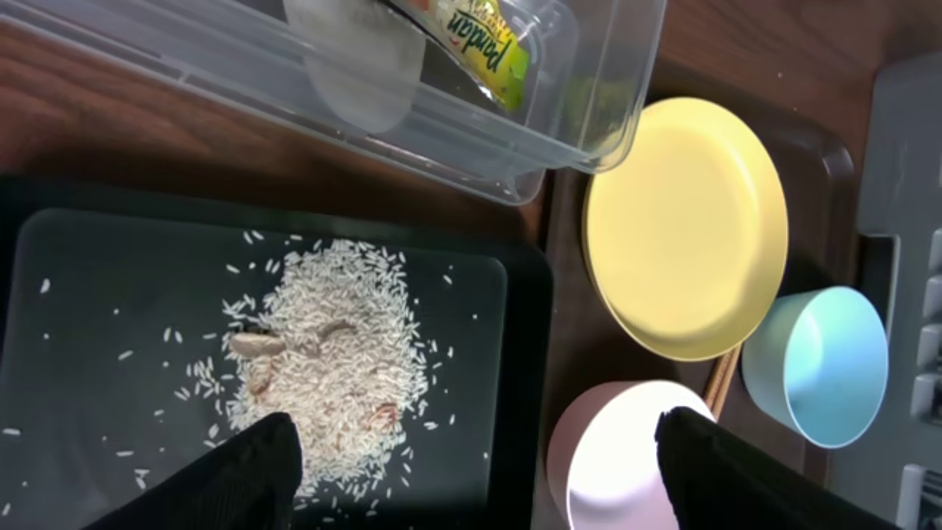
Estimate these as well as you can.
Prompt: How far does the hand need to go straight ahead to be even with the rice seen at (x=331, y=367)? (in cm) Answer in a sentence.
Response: Only counting the approach direction, the rice seen at (x=331, y=367) is forward of the fingertip plane by 13.4 cm.

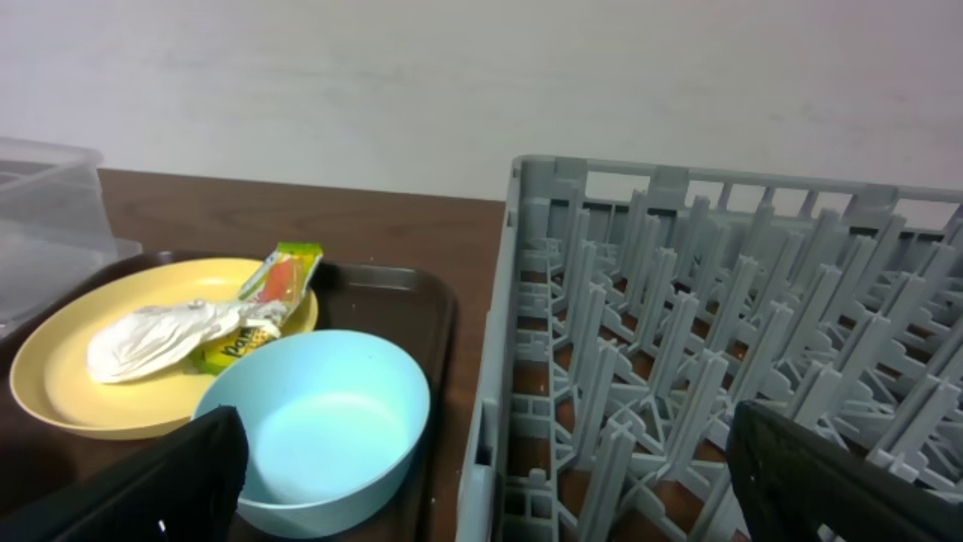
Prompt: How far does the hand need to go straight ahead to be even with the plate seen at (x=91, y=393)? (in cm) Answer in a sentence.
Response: Only counting the approach direction, the plate seen at (x=91, y=393) is forward of the fingertip plane by 17.0 cm.

